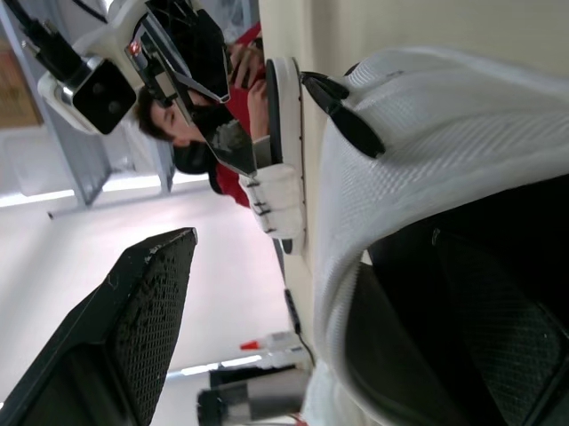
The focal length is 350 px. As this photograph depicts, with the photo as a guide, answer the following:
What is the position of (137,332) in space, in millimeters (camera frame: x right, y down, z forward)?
(-27, 22, 64)

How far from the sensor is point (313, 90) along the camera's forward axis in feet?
0.313

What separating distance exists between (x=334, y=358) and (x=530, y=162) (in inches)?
2.34

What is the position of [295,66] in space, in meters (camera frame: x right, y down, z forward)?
(0.011, -0.157, 0.372)

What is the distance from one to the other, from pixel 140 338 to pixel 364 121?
66mm

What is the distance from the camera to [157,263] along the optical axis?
7.3cm

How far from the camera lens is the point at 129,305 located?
6.2cm

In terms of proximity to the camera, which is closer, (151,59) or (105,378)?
(105,378)

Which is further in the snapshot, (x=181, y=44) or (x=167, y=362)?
(x=181, y=44)

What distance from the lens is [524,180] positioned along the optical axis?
6.0 centimetres

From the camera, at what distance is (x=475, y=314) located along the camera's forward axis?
80mm

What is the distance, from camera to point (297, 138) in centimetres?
38.9

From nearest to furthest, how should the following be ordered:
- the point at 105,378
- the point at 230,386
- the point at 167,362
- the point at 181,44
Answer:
the point at 105,378 → the point at 167,362 → the point at 181,44 → the point at 230,386

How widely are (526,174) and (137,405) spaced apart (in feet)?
0.269

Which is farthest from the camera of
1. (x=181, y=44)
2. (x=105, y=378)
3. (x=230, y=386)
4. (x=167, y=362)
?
(x=230, y=386)

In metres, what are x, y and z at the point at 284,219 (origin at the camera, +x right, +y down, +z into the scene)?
(-0.001, 0.009, 0.437)

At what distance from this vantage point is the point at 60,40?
20.6 cm

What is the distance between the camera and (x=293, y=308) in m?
0.697

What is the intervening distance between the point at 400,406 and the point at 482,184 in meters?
0.062

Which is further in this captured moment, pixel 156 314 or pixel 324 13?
pixel 324 13

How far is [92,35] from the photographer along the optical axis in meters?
0.229
